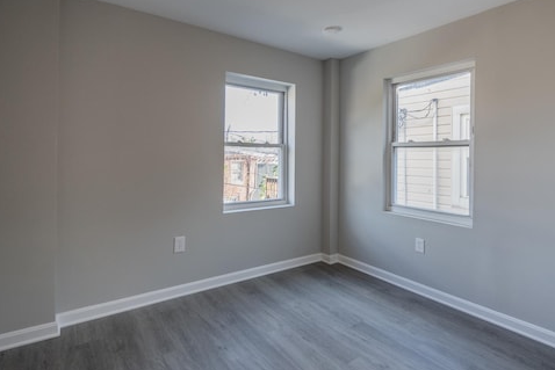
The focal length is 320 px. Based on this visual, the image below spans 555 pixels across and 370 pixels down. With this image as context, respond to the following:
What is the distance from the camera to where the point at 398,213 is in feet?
10.6

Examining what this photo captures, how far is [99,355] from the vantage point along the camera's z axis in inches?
83.1

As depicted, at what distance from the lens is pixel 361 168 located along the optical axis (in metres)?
3.55

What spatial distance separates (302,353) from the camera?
2145 mm

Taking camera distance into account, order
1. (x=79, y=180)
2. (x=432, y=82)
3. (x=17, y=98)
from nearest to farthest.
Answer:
(x=17, y=98) → (x=79, y=180) → (x=432, y=82)

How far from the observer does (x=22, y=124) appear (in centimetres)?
207

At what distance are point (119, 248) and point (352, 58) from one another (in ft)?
9.92

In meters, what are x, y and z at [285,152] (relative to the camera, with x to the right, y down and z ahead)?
(0.09, -0.39, 3.72)

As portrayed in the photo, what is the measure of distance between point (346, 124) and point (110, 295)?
112 inches

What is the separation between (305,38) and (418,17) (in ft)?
3.41

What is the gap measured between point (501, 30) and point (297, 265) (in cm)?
291

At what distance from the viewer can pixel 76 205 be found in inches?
95.5

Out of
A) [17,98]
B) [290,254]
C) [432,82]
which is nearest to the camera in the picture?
[17,98]

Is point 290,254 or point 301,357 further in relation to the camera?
point 290,254

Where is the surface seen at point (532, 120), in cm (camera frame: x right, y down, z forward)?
(183, -47, 224)

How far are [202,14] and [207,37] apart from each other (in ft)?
1.08

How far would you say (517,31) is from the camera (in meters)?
2.25

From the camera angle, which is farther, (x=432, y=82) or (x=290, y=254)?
(x=290, y=254)

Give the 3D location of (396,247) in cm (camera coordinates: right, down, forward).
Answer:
(119, 61, 324)

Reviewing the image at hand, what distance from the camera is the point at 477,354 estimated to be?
213cm

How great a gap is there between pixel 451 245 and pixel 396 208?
678 mm

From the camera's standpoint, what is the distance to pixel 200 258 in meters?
3.08

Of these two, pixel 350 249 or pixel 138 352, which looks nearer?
pixel 138 352
